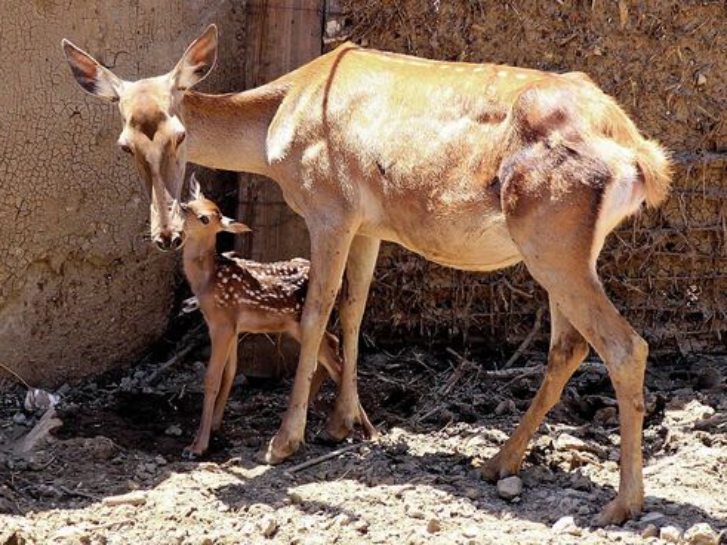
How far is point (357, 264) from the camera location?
7.74 metres

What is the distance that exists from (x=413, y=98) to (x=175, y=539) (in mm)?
2333

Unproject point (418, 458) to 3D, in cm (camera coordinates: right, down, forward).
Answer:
(26, 88, 728)

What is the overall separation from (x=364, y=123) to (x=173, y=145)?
0.90 m

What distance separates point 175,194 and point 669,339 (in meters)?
3.14

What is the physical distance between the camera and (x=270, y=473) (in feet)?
23.4

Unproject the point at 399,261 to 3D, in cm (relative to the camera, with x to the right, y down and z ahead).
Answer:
(20, -6, 858)

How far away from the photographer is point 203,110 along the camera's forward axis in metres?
7.66

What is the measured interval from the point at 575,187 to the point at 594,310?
519 mm

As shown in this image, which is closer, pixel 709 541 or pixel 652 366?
pixel 709 541

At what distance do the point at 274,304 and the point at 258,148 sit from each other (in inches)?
30.7

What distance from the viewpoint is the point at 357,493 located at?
22.2 feet

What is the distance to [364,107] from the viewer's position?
7.30m

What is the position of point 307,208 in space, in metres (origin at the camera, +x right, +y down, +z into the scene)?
(-0.27, -0.31, 7.38)

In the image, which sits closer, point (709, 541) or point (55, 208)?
point (709, 541)

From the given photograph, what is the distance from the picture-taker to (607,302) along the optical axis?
6392 mm

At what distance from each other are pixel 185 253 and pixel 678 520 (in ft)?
9.25

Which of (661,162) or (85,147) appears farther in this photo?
(85,147)

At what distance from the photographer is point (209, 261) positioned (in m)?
7.61

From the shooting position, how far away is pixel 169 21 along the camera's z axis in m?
8.41

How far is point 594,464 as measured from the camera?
7114 mm
